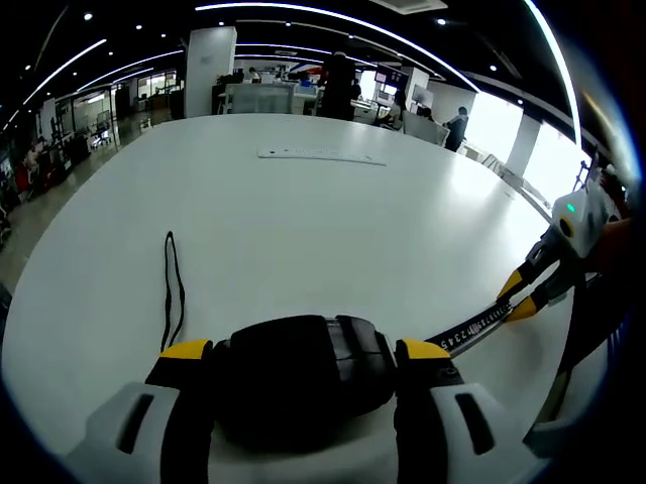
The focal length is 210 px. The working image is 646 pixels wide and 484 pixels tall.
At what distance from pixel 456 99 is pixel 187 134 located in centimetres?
649.2

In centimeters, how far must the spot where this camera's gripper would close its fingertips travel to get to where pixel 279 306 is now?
5.9

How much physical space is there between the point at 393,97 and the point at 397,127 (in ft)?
3.067

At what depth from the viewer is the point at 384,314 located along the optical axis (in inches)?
6.79

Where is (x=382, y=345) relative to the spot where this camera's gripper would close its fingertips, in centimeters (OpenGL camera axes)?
(2.4, 1.8, 3.8)

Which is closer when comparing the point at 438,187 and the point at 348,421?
the point at 348,421

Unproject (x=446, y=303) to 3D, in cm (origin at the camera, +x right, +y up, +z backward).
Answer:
(14.0, -6.0, -18.9)

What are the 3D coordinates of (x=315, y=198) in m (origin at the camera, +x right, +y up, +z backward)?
(0.001, 0.068, -0.293)

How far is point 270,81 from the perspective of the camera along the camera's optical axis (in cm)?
402.9

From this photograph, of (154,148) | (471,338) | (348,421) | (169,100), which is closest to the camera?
(348,421)

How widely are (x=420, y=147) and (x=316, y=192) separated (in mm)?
826

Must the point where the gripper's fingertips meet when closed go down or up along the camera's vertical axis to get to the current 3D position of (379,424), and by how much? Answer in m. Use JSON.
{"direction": "down", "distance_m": 0.062}

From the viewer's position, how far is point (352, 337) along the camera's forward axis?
2.85 inches

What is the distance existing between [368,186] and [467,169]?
2.810ft

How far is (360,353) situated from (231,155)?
41.9cm

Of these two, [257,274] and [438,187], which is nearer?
[257,274]

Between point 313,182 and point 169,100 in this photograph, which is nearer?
point 313,182

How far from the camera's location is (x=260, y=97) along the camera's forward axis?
122.9cm

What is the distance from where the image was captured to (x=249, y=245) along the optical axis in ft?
0.678

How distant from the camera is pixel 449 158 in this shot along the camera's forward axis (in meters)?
0.862

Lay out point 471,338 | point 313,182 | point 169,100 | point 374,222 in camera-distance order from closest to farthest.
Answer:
point 471,338 < point 374,222 < point 313,182 < point 169,100

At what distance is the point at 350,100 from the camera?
2.325 meters

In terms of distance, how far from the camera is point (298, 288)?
179mm

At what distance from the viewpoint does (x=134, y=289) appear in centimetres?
14.0

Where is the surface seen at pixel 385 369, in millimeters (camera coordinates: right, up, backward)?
(27, -47, -69)

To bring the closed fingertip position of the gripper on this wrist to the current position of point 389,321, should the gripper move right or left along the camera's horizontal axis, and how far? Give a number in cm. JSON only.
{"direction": "right", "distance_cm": 6.0}

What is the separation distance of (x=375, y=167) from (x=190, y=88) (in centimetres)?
536.5
